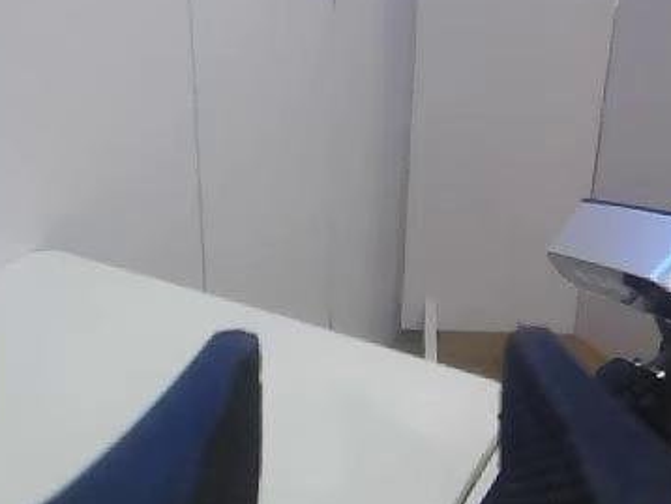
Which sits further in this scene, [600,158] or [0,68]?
[600,158]

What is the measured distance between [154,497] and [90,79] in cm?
110.1

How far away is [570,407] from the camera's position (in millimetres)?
96

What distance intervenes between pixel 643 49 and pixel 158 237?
3.325 ft

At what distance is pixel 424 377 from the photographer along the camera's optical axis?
0.901 meters

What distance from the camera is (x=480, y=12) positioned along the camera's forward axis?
1.792 meters

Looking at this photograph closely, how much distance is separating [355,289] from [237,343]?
1842 mm

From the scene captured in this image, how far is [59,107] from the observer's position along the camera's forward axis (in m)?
1.089

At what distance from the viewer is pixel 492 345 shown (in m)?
2.168

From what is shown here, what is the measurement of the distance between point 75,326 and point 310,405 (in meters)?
0.277

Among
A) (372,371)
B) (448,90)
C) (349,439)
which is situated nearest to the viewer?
(349,439)

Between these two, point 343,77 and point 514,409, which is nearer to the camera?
point 514,409

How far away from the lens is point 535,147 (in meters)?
1.898

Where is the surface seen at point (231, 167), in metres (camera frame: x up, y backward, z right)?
(0.131, -1.432, -0.162)

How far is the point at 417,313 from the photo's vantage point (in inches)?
85.29

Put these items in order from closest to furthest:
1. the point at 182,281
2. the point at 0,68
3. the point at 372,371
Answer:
the point at 372,371 < the point at 0,68 < the point at 182,281

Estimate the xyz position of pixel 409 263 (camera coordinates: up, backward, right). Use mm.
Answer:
(-25, -2117, 170)

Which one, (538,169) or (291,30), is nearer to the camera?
(291,30)

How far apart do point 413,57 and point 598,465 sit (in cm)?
187.3

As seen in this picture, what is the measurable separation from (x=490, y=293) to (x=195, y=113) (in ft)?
3.272

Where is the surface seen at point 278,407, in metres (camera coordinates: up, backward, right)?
(-0.139, -0.859, -0.051)

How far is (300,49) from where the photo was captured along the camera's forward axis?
1.518 m

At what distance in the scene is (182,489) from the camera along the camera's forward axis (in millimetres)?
84
